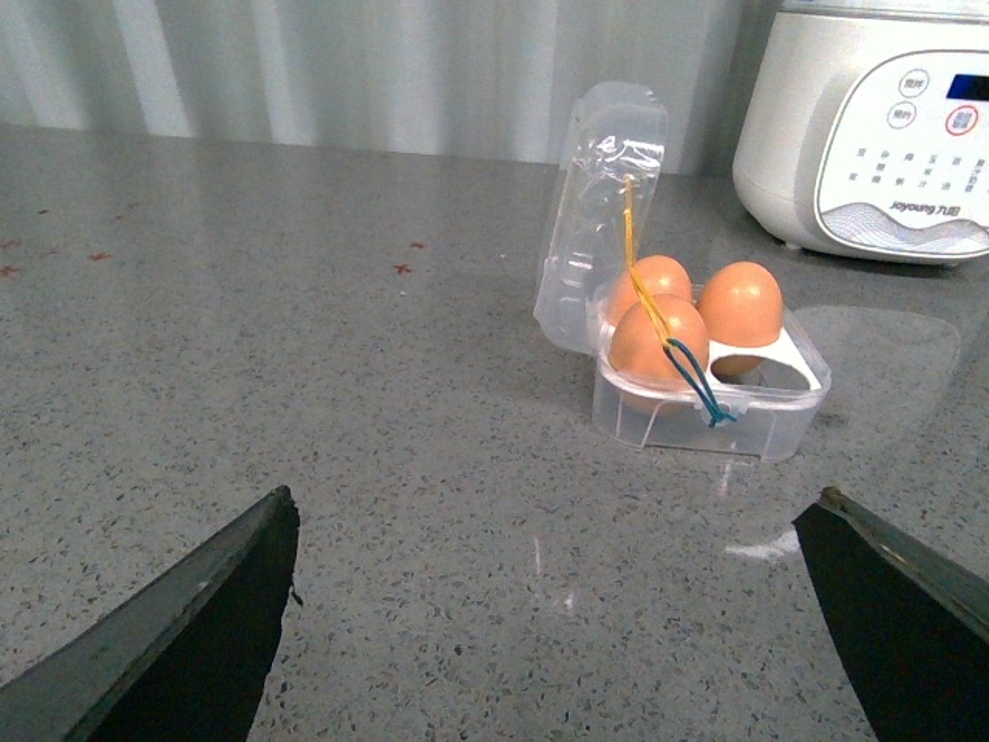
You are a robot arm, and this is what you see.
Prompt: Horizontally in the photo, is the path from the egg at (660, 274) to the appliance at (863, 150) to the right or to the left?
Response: right

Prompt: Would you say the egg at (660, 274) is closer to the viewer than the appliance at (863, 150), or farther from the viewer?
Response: closer

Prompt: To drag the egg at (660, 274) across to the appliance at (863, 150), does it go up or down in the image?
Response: up

